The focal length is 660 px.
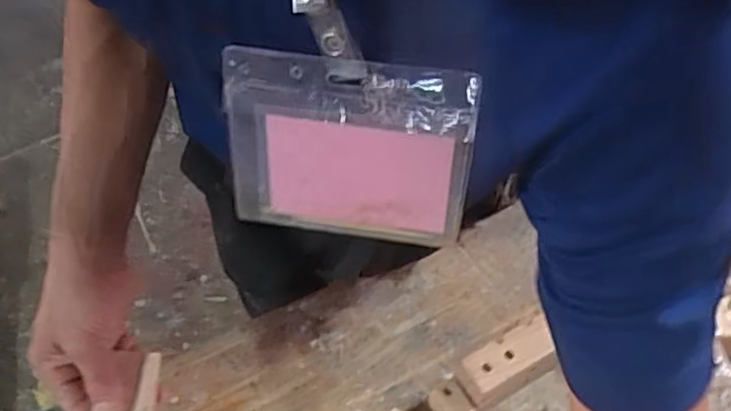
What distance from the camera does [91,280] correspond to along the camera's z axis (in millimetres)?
486

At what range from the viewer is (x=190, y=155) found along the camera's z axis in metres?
0.68

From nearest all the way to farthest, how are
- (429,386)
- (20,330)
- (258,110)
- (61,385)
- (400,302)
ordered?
1. (258,110)
2. (61,385)
3. (429,386)
4. (400,302)
5. (20,330)

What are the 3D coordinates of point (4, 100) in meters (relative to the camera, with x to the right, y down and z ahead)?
(-1.037, -0.302, 1.883)

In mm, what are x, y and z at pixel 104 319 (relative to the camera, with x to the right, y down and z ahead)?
(-193, 85, 485)

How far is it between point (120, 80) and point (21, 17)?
1.76 metres

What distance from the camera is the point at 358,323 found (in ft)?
2.45

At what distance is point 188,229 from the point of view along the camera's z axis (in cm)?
157.1

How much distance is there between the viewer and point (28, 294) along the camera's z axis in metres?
1.51

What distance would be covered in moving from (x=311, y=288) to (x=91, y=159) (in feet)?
1.18

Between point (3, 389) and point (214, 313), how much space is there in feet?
1.48

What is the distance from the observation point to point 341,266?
693 mm

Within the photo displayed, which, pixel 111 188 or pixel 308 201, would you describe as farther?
pixel 111 188

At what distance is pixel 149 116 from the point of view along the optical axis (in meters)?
0.54

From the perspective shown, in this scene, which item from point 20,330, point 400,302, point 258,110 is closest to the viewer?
point 258,110

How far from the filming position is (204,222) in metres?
1.57

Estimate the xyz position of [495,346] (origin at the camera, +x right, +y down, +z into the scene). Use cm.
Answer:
(13.2, 14.3, 66.7)

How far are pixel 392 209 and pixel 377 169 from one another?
20 mm

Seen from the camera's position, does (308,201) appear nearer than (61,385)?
Yes

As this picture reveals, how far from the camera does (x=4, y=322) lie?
1.43m

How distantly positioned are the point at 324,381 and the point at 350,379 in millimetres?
27

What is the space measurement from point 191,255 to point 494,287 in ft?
3.09

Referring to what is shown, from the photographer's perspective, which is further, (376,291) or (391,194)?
(376,291)
